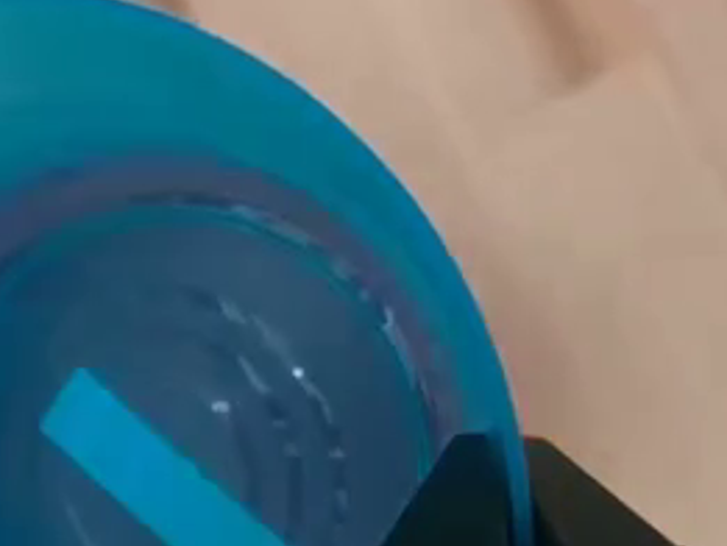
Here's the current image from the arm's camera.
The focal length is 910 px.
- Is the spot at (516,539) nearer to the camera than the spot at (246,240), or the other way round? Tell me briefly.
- Should be the spot at (516,539).
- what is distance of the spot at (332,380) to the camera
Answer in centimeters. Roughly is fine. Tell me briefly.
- 14 cm from the camera.
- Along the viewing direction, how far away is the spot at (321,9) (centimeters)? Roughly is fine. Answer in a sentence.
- The depth is 23 cm.
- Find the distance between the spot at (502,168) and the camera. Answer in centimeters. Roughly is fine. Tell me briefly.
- 22 cm, roughly.
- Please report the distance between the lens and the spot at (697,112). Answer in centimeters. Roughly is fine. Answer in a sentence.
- The depth is 21 cm.
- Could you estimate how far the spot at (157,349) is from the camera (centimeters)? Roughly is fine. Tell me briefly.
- About 15 cm.
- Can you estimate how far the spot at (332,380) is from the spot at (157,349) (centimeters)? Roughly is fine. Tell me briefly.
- Just about 3 cm.
